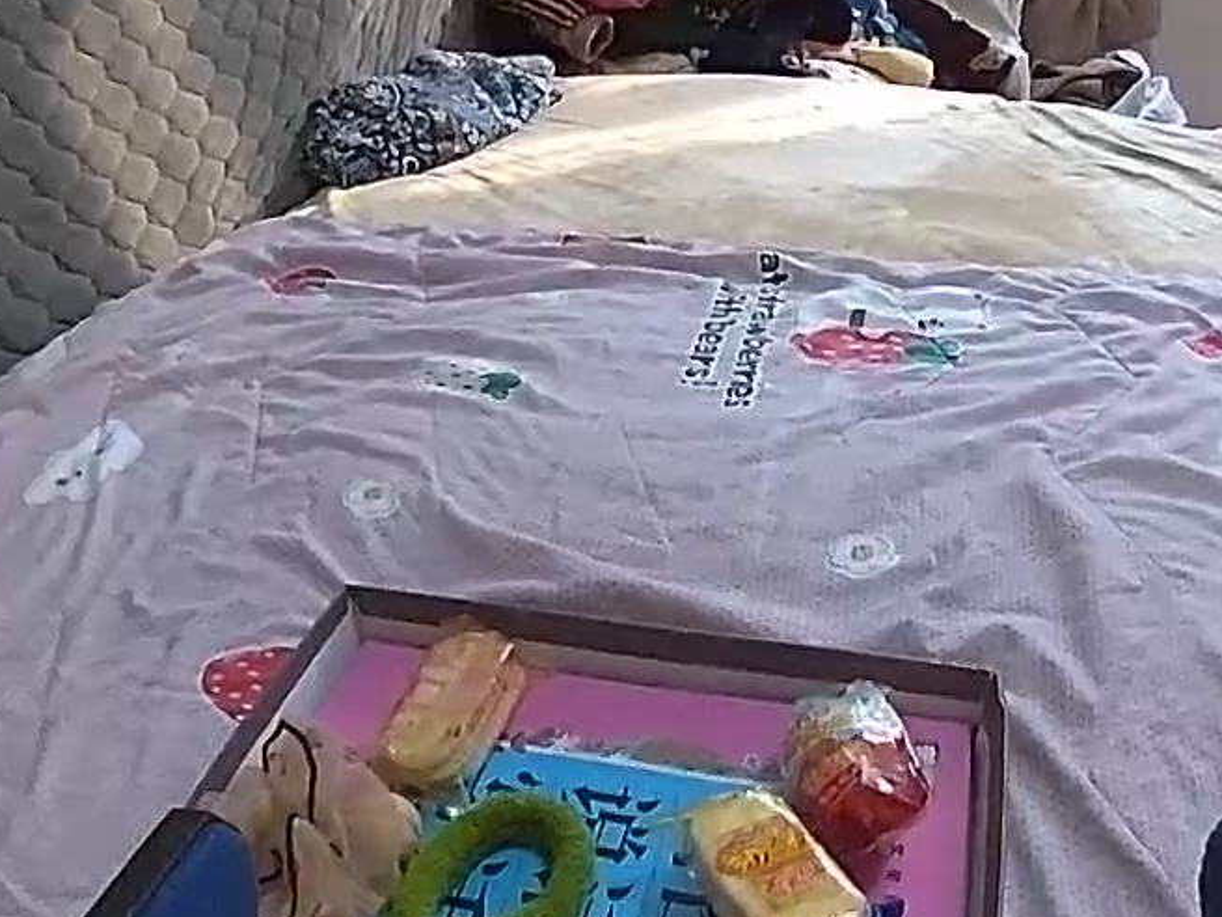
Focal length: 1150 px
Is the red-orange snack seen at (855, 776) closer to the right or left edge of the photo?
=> right
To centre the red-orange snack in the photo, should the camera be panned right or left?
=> right
